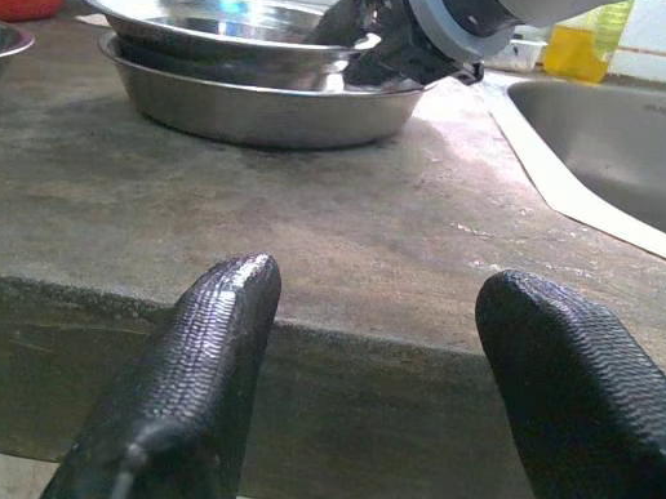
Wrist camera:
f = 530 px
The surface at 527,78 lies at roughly 53.0 cm from the camera.
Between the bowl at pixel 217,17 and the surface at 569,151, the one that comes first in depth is the bowl at pixel 217,17.
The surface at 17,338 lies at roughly 15.0 cm from the camera.
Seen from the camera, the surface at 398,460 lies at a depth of 15.3 cm.
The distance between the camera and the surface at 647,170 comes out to 58.9 cm.
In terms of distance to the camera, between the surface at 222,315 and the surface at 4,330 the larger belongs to the surface at 4,330.
